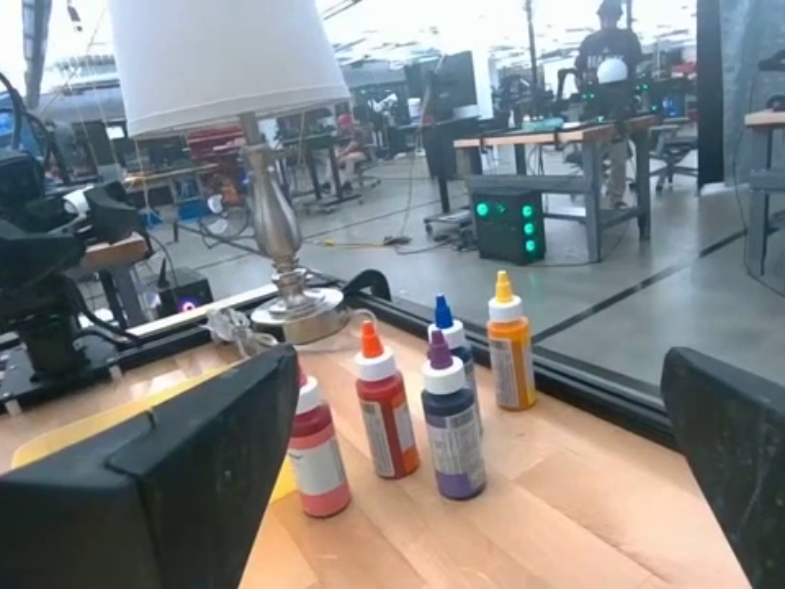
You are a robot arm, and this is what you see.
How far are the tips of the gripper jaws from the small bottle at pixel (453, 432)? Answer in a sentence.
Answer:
The small bottle at pixel (453, 432) is located 24.8 cm from the end effector's fingertips.
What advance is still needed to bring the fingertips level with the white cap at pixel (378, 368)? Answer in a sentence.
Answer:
The fingertips would draw level with the white cap at pixel (378, 368) after a forward move of 23.1 cm.
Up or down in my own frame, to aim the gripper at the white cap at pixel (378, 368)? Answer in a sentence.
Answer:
In the gripper's own frame, the vertical direction toward the white cap at pixel (378, 368) is down.
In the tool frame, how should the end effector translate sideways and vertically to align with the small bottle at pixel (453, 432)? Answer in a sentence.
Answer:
The in-plane displacement from the gripper axis to the small bottle at pixel (453, 432) amounts to 0.8 cm right and 15.2 cm down.
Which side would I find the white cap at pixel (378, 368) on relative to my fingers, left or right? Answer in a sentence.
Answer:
The lateral correction needed for the white cap at pixel (378, 368) is to the left.
